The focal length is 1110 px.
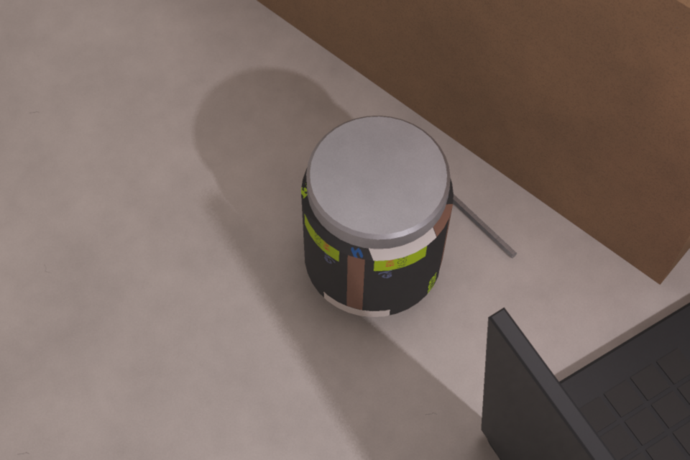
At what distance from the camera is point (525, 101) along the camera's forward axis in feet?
2.100

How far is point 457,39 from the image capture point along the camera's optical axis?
25.33 inches

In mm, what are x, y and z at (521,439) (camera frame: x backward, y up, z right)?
(-535, -101, 85)

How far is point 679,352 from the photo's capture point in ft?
2.114

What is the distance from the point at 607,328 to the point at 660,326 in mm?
31

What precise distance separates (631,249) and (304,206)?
20.7 centimetres

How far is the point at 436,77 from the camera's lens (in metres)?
0.689

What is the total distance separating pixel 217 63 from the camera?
754 millimetres

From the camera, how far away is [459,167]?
0.717 m

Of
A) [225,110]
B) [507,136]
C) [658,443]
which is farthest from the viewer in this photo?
[225,110]

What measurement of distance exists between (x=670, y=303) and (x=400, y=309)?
16.5 centimetres

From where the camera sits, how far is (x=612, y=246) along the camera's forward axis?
2.249ft

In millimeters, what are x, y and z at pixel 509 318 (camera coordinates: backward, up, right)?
(-456, -36, 68)

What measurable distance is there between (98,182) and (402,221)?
22.8cm

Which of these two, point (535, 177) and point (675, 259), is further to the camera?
point (535, 177)

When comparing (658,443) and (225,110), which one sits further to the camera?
(225,110)

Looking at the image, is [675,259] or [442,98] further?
[442,98]

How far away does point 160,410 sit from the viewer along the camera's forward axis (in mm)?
639

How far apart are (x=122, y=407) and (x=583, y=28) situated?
0.330 metres

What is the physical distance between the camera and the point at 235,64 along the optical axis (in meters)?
0.754

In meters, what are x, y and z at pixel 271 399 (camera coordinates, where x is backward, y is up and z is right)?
(-0.643, -0.098, -0.043)

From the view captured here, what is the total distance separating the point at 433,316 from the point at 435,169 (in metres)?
0.109

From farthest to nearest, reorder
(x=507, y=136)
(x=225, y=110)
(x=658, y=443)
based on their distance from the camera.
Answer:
(x=225, y=110), (x=507, y=136), (x=658, y=443)
